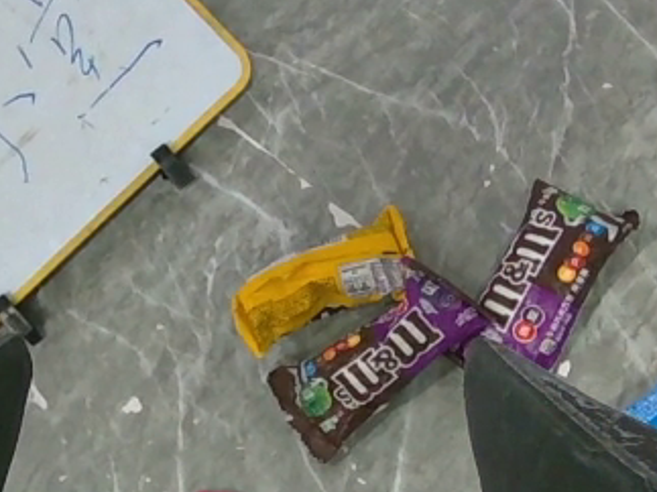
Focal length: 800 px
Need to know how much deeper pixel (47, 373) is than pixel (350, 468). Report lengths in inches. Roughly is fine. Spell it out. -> Three inches
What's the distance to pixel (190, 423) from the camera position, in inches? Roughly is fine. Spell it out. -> Nineteen inches
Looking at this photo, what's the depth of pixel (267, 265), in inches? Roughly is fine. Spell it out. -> Twenty inches
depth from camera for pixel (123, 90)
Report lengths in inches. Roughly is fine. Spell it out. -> Twenty-one inches
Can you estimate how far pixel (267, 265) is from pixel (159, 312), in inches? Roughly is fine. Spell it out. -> Three inches
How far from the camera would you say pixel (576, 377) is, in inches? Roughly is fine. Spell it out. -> Seventeen inches
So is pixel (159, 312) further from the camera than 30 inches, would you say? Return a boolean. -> False
